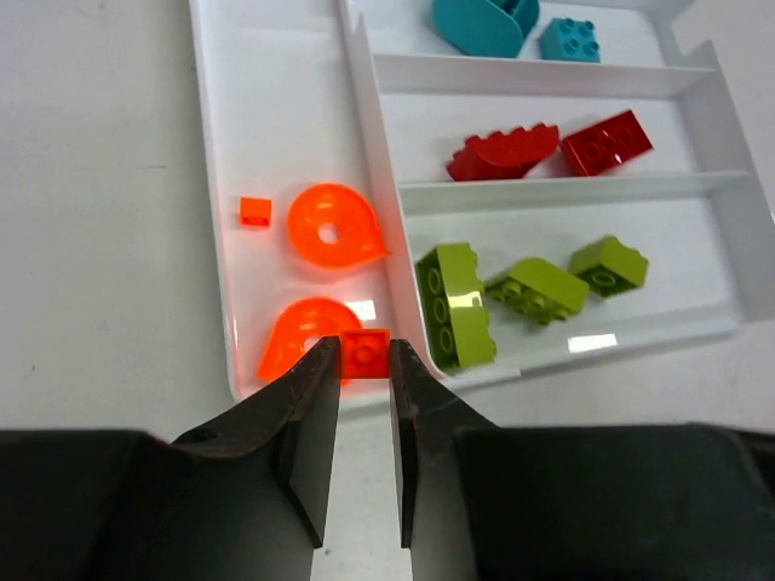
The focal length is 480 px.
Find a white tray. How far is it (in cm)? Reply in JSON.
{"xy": [283, 132], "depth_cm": 26.9}
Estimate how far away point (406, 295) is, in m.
0.239
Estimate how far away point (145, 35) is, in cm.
26.2
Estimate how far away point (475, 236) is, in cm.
28.5
